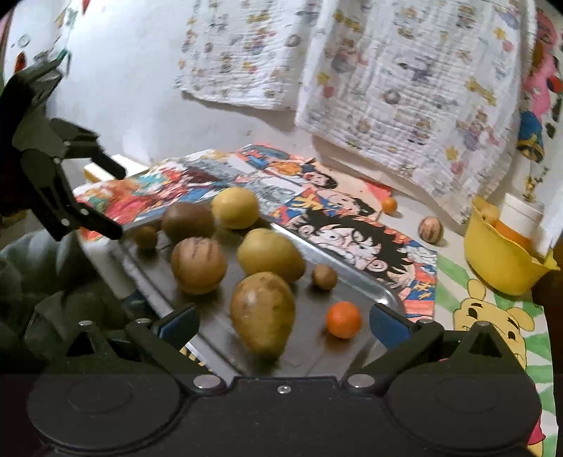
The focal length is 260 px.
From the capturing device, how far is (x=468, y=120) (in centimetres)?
36.9

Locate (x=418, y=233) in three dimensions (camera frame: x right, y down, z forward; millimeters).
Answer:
(245, -17, 440)

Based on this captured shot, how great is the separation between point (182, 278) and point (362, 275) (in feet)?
0.647

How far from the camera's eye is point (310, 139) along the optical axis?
605mm

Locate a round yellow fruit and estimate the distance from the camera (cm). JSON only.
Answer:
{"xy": [235, 207], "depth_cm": 32.1}

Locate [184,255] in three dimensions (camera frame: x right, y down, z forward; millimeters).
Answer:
(-86, 11, 216)

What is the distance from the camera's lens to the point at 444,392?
44mm

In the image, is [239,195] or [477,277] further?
[477,277]

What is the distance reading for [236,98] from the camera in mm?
647

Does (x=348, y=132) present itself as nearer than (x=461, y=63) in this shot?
No

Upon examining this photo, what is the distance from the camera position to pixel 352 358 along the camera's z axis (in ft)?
0.695

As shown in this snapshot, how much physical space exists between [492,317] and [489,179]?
0.273m

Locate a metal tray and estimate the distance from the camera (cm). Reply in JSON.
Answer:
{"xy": [381, 293], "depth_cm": 28.0}

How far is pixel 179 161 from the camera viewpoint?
0.475 metres

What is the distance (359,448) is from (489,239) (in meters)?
0.417

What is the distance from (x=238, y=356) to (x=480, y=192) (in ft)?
1.689

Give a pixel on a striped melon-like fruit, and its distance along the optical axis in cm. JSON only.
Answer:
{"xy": [198, 264], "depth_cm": 21.4}

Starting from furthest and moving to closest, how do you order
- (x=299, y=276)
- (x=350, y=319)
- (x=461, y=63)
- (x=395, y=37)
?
(x=395, y=37) → (x=461, y=63) → (x=299, y=276) → (x=350, y=319)

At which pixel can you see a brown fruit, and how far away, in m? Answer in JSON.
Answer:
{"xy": [187, 222], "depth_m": 0.273}

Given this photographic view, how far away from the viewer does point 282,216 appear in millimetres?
405

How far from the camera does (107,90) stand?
1.034 meters
